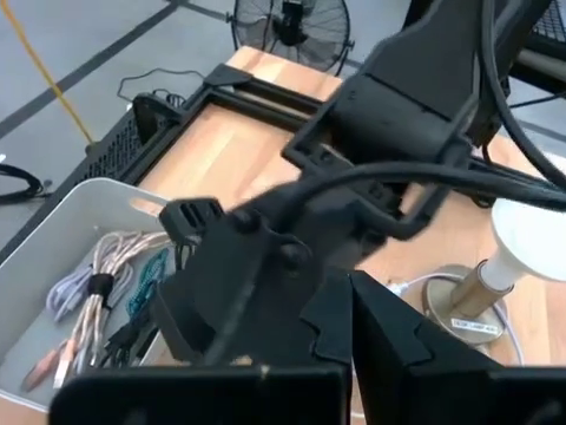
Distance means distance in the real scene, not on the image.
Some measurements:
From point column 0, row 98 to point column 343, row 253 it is 76.0 inches.
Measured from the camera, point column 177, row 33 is 79.8 inches away.
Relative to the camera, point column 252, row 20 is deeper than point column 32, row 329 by 53.6 inches.
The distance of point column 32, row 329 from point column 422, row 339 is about 15.9 inches.
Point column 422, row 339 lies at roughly 2.5 inches from the camera.
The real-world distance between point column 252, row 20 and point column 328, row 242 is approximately 71.2 inches.
